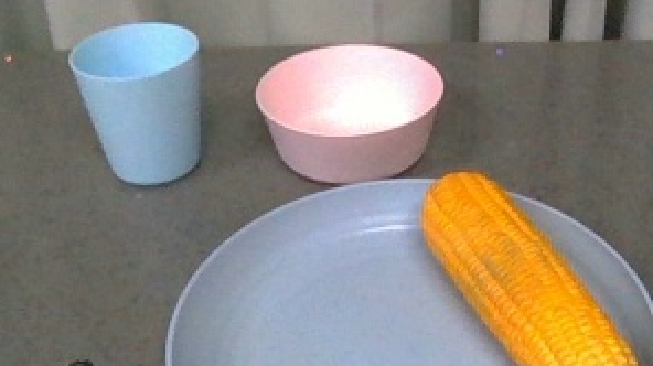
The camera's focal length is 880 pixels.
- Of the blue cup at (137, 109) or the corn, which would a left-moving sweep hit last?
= the blue cup
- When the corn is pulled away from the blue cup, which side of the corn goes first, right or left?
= right
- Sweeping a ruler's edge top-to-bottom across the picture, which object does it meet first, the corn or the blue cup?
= the blue cup
